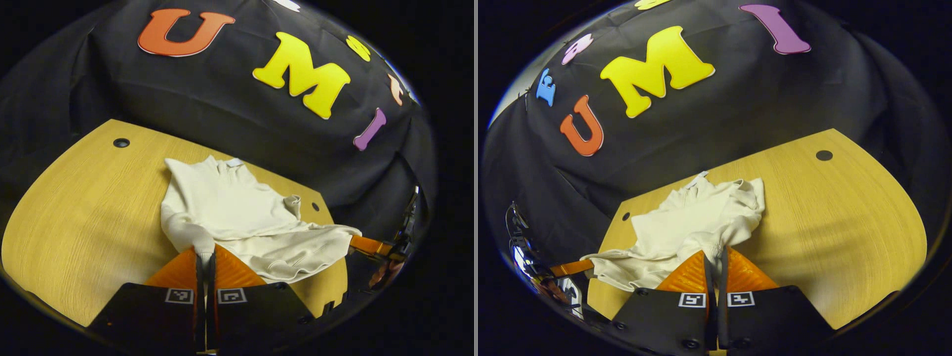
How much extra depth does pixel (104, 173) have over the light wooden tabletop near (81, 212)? ~110 mm.
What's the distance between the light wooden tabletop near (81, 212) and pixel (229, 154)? ~577 mm.
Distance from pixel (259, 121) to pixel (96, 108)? ~659 mm.
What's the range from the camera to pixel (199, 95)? ~456 mm.
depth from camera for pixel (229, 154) ~650 mm.
